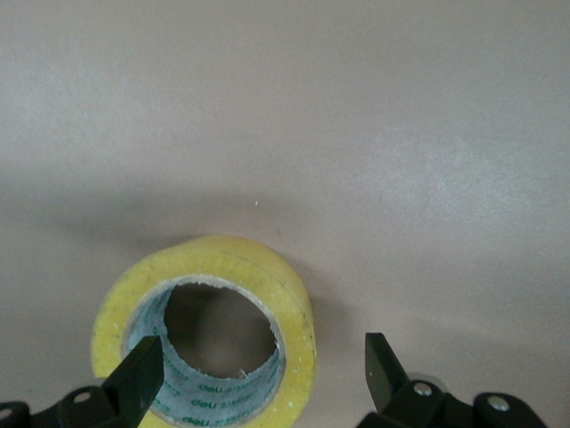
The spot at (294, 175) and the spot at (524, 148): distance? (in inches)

About 5.3 in.

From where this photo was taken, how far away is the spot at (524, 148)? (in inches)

It's roughly 7.9 in from the lens.

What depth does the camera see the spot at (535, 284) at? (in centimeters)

Maybe 20.4 cm.

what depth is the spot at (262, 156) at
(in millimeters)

Somewhere near 206 mm.

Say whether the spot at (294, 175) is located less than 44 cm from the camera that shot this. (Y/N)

Y

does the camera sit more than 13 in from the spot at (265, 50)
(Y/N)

N

